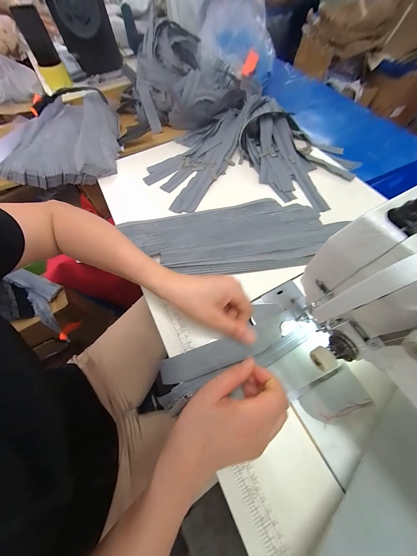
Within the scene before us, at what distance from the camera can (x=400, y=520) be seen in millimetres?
189

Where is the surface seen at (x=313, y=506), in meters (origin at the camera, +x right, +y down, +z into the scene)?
(0.114, 0.248, 0.207)

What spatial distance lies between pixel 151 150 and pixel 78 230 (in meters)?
0.360

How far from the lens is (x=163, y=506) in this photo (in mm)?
187

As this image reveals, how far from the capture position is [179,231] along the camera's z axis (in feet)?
1.188

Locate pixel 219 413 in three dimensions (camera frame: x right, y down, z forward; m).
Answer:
(0.010, 0.134, 0.187)

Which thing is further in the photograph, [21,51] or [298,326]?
[21,51]

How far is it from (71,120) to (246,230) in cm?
63.3

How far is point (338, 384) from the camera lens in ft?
0.843

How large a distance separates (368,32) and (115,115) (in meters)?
2.036

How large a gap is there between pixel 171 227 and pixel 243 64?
71.0 centimetres

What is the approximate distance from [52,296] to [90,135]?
0.453 m

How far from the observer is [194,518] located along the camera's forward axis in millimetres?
728

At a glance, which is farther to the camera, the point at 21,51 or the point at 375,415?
the point at 21,51

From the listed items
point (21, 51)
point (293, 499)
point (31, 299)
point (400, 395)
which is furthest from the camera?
point (21, 51)

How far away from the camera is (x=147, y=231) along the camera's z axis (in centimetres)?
36.1

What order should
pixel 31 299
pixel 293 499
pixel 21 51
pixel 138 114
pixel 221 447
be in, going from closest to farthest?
1. pixel 221 447
2. pixel 293 499
3. pixel 31 299
4. pixel 138 114
5. pixel 21 51

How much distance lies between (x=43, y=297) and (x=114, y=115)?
56.1cm

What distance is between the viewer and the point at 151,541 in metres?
0.185

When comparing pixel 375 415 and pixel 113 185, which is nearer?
pixel 375 415

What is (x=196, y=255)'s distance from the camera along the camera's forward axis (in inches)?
13.41

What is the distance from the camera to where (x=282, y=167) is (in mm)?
452

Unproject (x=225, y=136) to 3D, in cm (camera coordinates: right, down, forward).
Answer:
(4.6, -37.3, 50.3)
